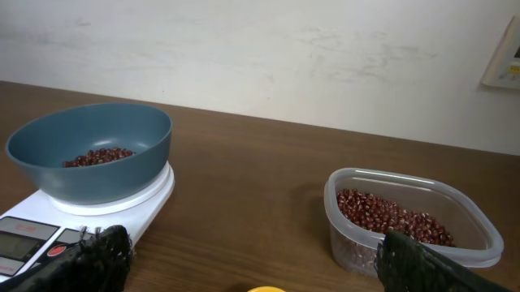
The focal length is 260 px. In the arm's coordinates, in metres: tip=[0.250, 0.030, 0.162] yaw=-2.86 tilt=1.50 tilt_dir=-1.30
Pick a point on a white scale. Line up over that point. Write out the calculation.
White scale: pixel (42, 223)
Going straight down, the gripper lands: below the image
Offset right in the image ≈ -0.225 m
Offset up in the image ≈ 0.141 m
Image right, in the arm's axes = (cos(yaw), sin(yaw)) = (cos(-2.86), sin(-2.86)) = (-0.961, -0.278)
Image up, in the arm's axes = (-sin(yaw), cos(yaw)) = (0.278, -0.961)
Move = offset right × image right + offset up × image up = -0.225 × (-0.961, -0.278) + 0.141 × (0.278, -0.961) = (0.255, -0.073) m
New position = tip + move = (0.250, 0.030) + (0.255, -0.073) = (0.505, -0.043) m
Length of the move = √(0.255² + (-0.073)²) = 0.265 m
Lined up already (within 0.02 m)? 0.265 ≥ 0.02, so no
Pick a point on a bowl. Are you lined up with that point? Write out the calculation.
Bowl: pixel (131, 126)
Going straight down, the gripper lands: below the image
Offset right in the image ≈ -0.182 m
Offset up in the image ≈ 0.286 m
Image right, in the arm's axes = (cos(yaw), sin(yaw)) = (cos(-2.86), sin(-2.86)) = (-0.961, -0.278)
Image up, in the arm's axes = (-sin(yaw), cos(yaw)) = (0.278, -0.961)
Move = offset right × image right + offset up × image up = -0.182 × (-0.961, -0.278) + 0.286 × (0.278, -0.961) = (0.254, -0.224) m
New position = tip + move = (0.250, 0.030) + (0.254, -0.224) = (0.504, -0.194) m
Length of the move = √(0.254² + (-0.224)²) = 0.339 m
Lined up (within 0.02 m)? 0.339 ≥ 0.02, so no
